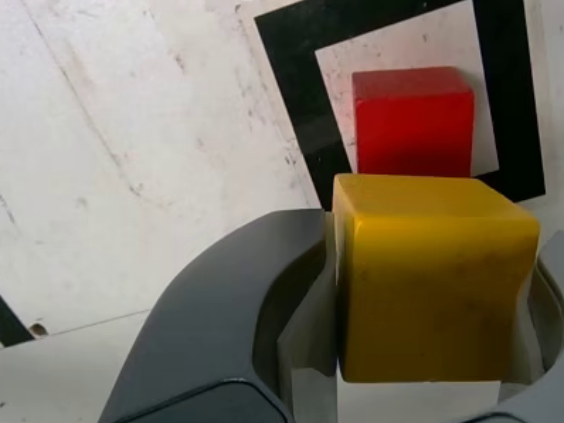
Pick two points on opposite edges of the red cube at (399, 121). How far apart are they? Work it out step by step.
Physical size ≈ 4.1 cm
Opposite edges: (353, 121), (472, 121)
Size in the image = 472 − 353 = 119 px
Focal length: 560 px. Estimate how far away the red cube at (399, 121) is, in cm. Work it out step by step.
Distance = focal length × physical size ÷ size in the image = 560 × 4.1 ÷ 119 = 19.3 cm
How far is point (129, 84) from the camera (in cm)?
22.0
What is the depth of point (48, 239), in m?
0.260
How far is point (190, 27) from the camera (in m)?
0.208
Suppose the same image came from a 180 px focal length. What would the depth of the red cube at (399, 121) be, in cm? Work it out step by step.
Distance = focal length × physical size ÷ size in the image = 180 × 4.1 ÷ 119 = 6.2 cm
